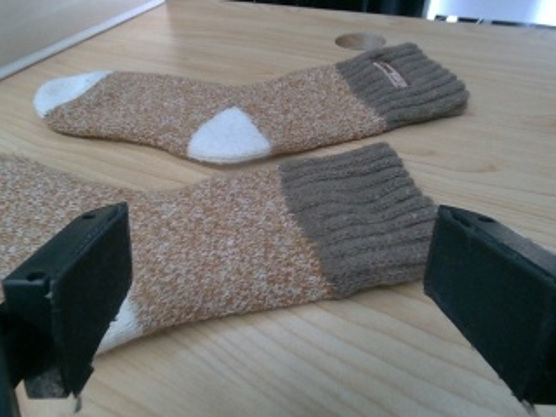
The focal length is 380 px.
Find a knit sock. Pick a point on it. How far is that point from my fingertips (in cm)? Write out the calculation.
Where the fingertips would meet: at (270, 230), depth ≈ 11.2 cm
Knit sock: at (218, 124), depth ≈ 25.6 cm
Ahead = object depth - fingertip depth = 25.6 - 11.2 = 14.4 cm
Right of the fingertips ≈ -2.4 cm
Down from the fingertips ≈ -6.3 cm
Total distance = √(ahead² + right² + down²) = √(14.4² + (-2.4)² + (-6.3)²) = 15.9 cm
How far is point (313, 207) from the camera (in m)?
0.184
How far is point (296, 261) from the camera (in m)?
0.165
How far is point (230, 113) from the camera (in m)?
0.267
